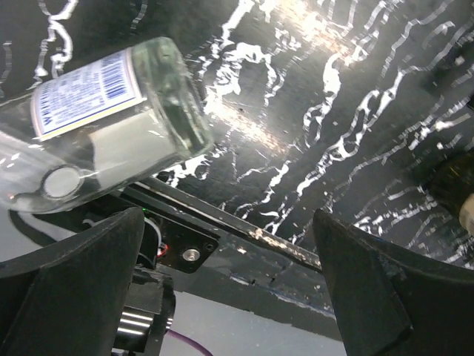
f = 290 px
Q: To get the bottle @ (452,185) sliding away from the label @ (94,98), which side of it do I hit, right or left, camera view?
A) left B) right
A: A
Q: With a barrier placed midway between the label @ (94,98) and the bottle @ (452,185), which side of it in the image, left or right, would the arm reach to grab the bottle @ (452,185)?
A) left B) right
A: B
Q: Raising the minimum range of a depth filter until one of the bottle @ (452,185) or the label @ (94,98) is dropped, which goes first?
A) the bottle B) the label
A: B
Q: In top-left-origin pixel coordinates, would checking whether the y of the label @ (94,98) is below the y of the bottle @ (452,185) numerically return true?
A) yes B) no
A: A
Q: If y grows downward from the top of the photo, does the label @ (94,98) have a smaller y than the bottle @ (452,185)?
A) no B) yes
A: B
